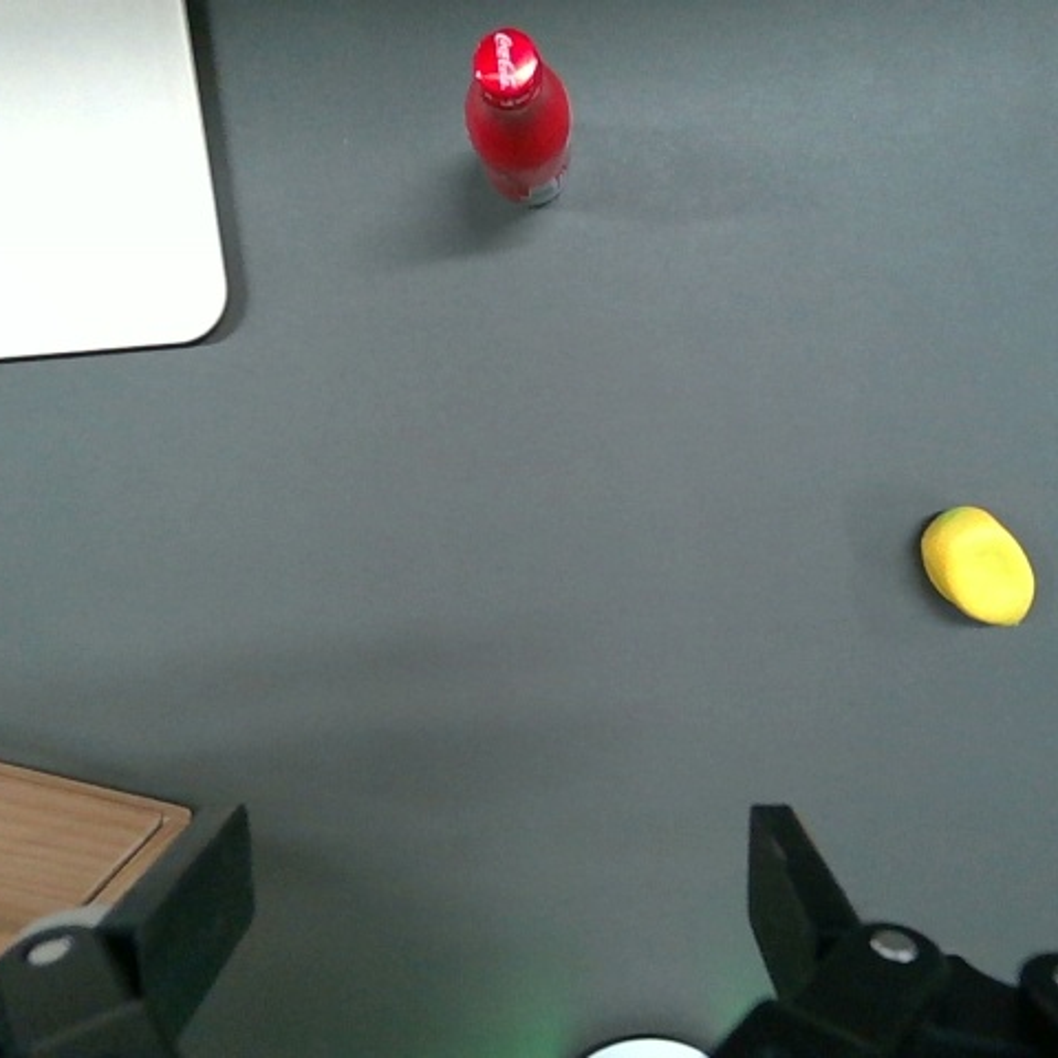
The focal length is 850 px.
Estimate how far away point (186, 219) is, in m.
0.54
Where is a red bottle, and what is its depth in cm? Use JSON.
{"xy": [516, 100], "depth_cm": 35.4}
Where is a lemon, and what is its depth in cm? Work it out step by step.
Location: (977, 563)
Edges: (932, 520), (1025, 613)
Size in the image = √((1025 - 932)² + (613 - 520)²) = 132 px
Physical size ≈ 8.1 cm
Distance = focal length × physical size / size in the image = 850 × 8.1 / 132 = 52.2 cm
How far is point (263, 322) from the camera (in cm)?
54.8
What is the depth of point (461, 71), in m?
0.52
